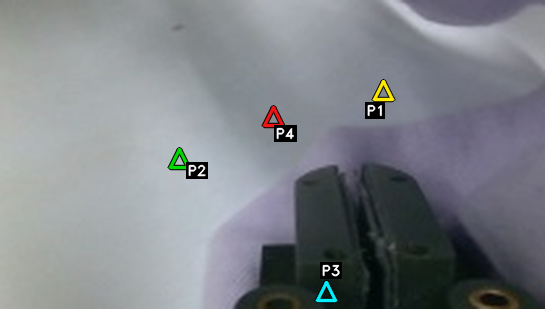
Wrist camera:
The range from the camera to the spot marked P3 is 7.2cm.
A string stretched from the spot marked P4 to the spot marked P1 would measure 2.6cm.
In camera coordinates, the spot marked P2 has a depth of 12.9cm.
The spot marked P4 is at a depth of 13.1cm.
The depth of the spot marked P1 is 13.0cm.
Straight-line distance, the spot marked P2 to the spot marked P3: 6.6cm.
